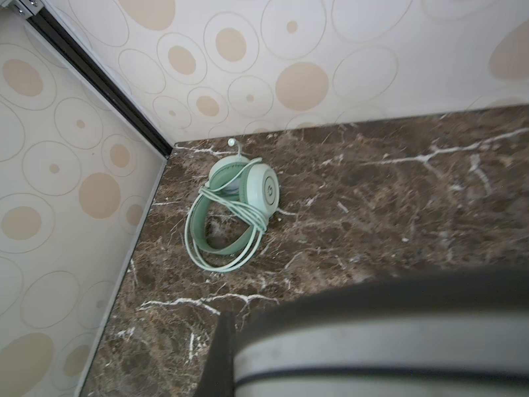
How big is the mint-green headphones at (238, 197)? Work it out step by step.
True span ≈ 23.9 cm
Edge pixels: (203, 268), (258, 157)
Apparent span = √((258 - 203)² + (268 - 157)²) = 124 px
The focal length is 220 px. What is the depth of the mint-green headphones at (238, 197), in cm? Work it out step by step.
Depth = focal length × true span / apparent span = 220 × 23.9 / 124 = 42.4 cm
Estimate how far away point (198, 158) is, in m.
0.617
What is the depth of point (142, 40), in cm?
43.4
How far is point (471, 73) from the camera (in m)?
0.363
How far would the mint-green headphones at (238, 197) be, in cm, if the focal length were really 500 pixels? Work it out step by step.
Depth = focal length × true span / apparent span = 500 × 23.9 / 124 = 96.4 cm
